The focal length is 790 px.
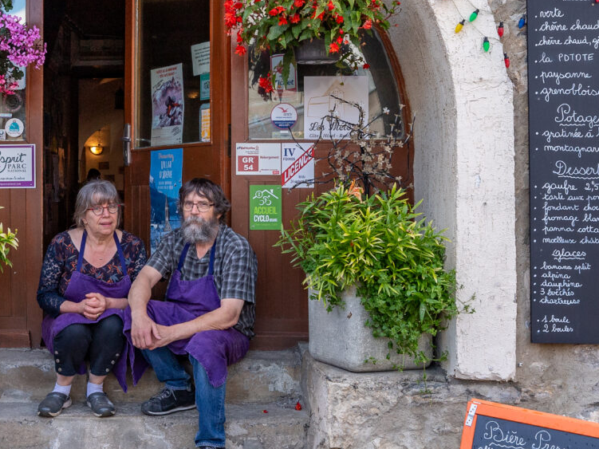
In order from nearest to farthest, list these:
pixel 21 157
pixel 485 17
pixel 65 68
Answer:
1. pixel 485 17
2. pixel 21 157
3. pixel 65 68

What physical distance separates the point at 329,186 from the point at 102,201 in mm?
1171

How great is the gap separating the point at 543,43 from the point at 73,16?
5140 millimetres

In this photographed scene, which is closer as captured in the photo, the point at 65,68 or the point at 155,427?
the point at 155,427

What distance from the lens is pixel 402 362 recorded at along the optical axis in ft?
11.6

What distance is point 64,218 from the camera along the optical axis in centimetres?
592

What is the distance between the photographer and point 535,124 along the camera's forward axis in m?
3.50

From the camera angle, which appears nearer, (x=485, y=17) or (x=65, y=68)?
(x=485, y=17)

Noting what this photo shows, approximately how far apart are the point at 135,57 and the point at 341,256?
194 centimetres

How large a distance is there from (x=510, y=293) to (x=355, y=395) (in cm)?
78

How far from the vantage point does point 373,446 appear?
345 centimetres

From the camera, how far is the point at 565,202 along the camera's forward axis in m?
3.51

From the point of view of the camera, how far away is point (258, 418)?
12.5 feet

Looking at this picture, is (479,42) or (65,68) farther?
(65,68)

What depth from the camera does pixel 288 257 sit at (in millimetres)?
4253

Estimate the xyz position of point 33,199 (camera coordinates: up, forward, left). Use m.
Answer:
(0.13, 4.14, 1.44)

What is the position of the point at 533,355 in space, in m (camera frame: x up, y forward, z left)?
(-0.56, 3.58, -0.99)

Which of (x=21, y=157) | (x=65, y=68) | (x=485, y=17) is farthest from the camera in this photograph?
(x=65, y=68)

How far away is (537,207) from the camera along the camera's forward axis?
3506mm

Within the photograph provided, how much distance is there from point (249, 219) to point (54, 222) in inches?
74.7

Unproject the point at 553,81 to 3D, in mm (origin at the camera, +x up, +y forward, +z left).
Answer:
(616, 3495, -1075)

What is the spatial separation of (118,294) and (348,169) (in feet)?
4.20

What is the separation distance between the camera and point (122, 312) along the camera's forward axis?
380 centimetres
